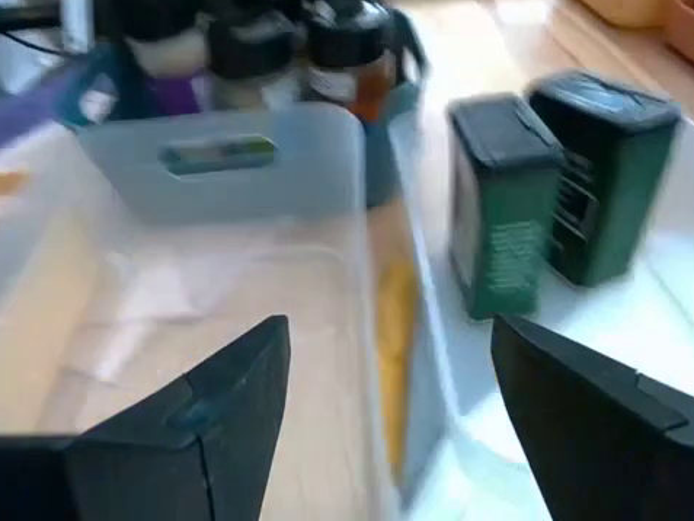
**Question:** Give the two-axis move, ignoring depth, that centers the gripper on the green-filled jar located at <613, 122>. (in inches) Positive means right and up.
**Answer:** (+3.5, +1.7)

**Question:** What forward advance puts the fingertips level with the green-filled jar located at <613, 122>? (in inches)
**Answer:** 3.3

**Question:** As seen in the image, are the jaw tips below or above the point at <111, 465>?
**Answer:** above

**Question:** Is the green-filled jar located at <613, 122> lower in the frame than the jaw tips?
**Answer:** no

